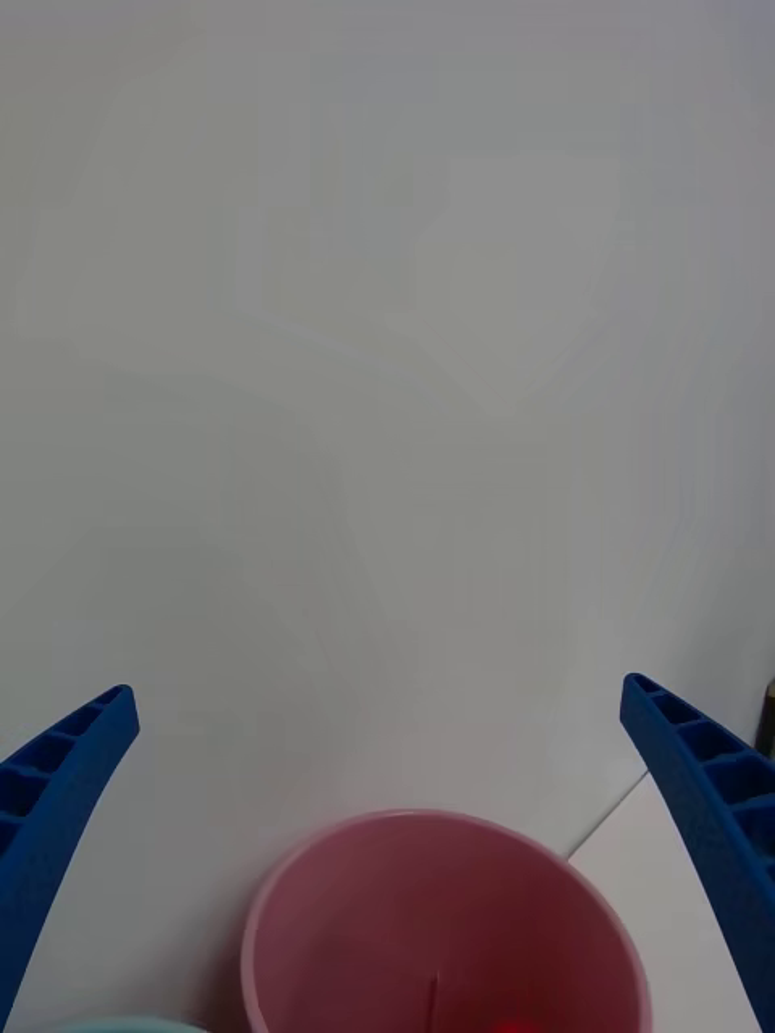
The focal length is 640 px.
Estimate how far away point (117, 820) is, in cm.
23.8
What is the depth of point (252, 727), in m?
0.278
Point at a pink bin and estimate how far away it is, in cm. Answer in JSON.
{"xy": [402, 920], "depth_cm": 34.3}
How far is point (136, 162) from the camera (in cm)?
19.2
